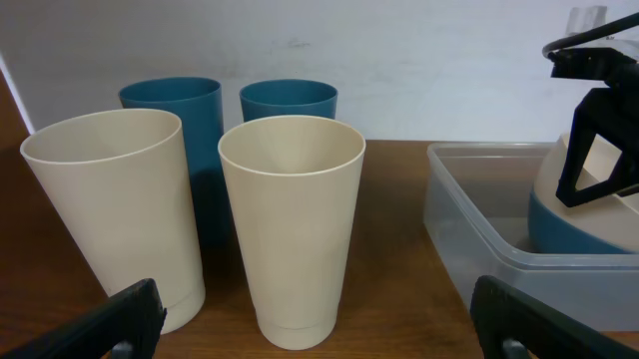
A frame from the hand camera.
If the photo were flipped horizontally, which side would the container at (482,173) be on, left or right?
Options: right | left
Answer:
left
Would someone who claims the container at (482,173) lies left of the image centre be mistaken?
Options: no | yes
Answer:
yes
